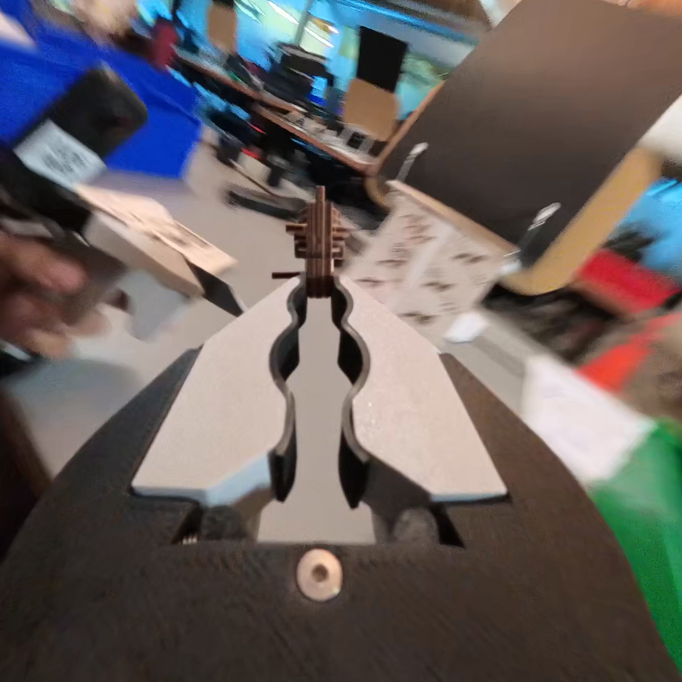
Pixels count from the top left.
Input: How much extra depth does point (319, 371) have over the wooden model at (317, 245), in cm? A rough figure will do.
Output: 25 centimeters
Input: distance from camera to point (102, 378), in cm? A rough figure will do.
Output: 26 centimeters
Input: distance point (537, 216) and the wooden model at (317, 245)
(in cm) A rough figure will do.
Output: 49 centimeters
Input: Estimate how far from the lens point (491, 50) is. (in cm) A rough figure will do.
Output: 58 centimeters
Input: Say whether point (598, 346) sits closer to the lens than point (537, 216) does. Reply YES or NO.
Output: NO
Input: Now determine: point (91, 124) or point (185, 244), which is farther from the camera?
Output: point (185, 244)
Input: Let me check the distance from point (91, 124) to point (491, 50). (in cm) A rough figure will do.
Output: 62 centimeters
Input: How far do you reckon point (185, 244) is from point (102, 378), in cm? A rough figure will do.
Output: 23 centimeters
